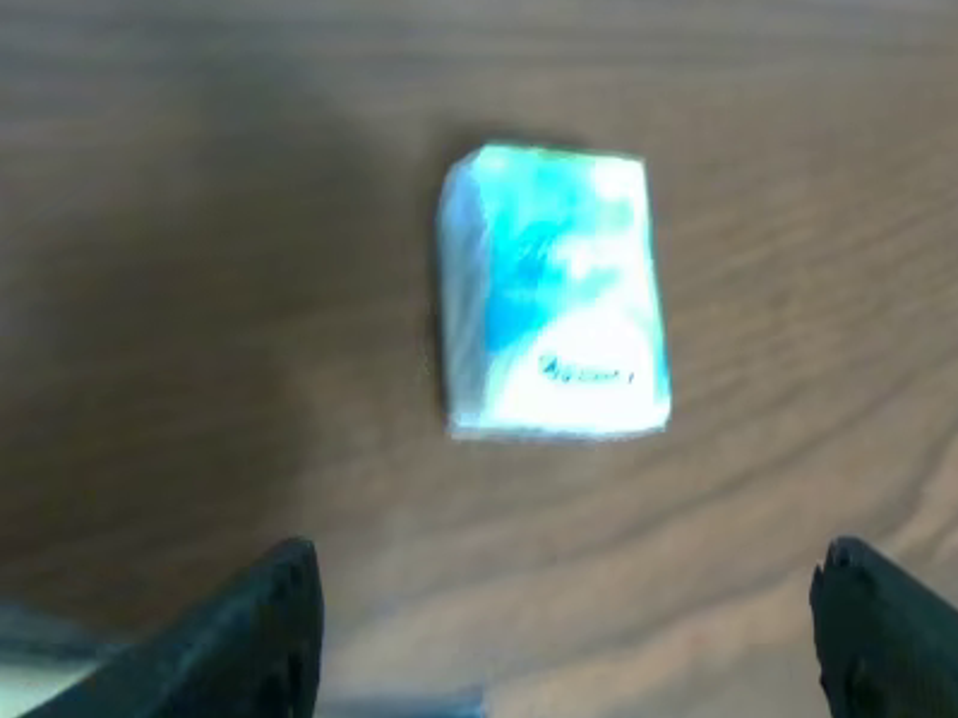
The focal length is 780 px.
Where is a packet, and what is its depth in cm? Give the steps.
Position in the image: (555, 296)
Endpoints: (544, 147), (559, 437)
Size in the image = sqrt((559 - 544)**2 + (437 - 147)**2) = 290 px
True size ~ 7.5 cm
Depth = focal length * true size / size in the image = 780 * 7.5 / 290 = 20.2 cm
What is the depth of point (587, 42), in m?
0.255
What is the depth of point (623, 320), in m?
0.189
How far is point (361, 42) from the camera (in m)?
0.220
